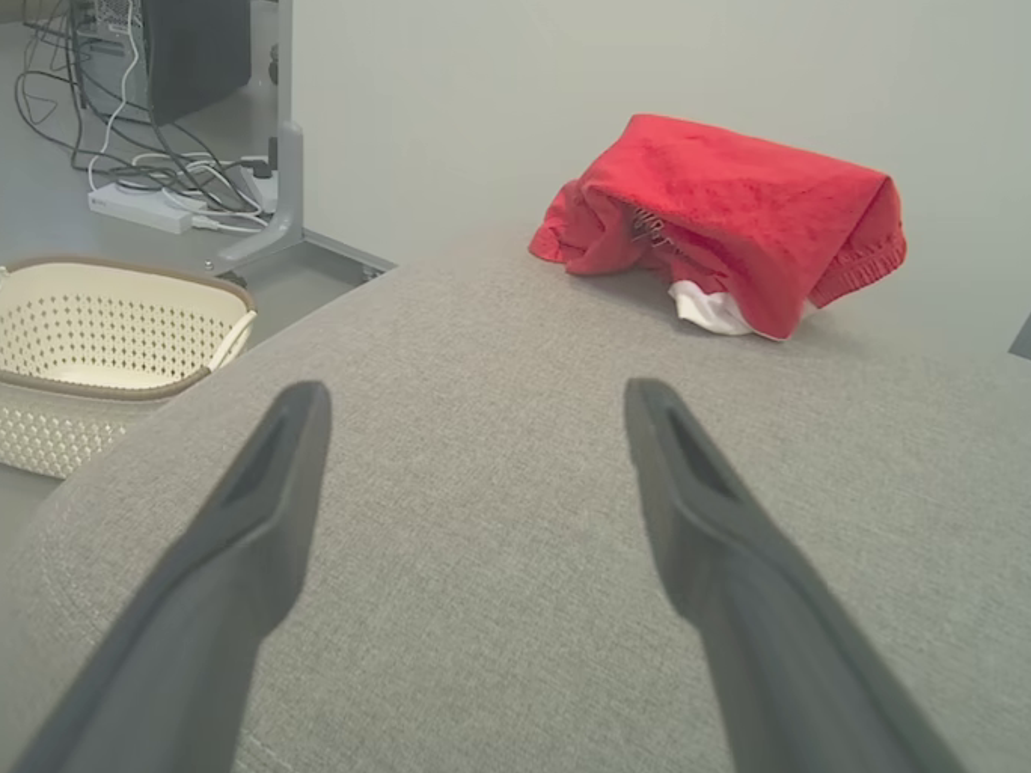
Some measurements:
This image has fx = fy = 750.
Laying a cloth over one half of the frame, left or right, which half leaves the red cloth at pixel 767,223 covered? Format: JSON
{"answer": "right"}
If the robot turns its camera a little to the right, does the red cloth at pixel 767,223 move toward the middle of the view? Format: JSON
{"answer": "yes"}
